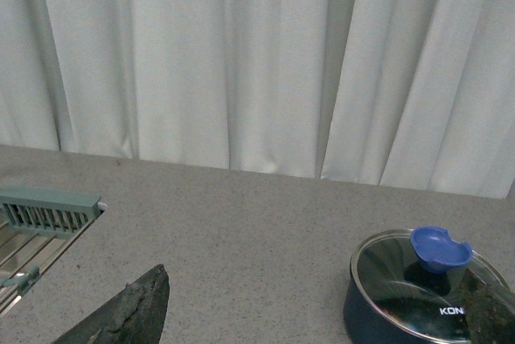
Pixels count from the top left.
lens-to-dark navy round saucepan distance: 330 mm
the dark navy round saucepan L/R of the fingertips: right
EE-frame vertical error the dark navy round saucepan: down by 186 mm
